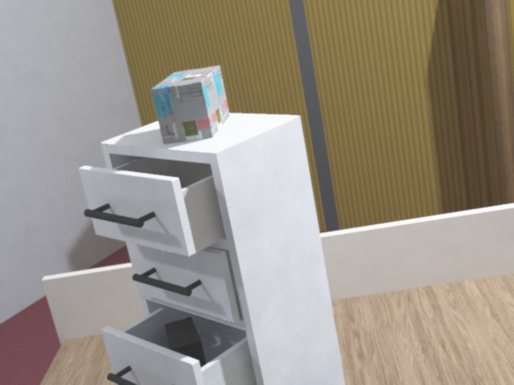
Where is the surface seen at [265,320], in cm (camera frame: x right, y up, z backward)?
(1.2, -17.8, -105.5)

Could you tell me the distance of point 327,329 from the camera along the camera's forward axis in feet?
3.797

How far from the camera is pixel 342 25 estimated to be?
12.162 feet

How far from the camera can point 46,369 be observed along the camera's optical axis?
3.297 meters

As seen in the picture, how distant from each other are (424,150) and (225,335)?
2681 mm

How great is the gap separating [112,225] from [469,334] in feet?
2.322

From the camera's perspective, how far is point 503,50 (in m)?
2.777

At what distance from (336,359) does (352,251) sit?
430 millimetres

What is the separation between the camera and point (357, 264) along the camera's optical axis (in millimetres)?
1590

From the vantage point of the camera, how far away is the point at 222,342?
4.047ft

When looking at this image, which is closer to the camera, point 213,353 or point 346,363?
point 213,353

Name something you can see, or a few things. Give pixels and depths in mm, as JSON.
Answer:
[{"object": "box", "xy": [191, 104], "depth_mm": 1027}]

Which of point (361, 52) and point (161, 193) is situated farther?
point (361, 52)

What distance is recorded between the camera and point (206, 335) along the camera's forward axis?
1260 mm

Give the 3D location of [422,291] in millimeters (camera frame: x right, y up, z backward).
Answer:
(346, -207, -1582)

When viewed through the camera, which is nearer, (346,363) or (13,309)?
(346,363)

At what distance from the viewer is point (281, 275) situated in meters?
1.070

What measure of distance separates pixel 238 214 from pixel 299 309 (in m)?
0.198
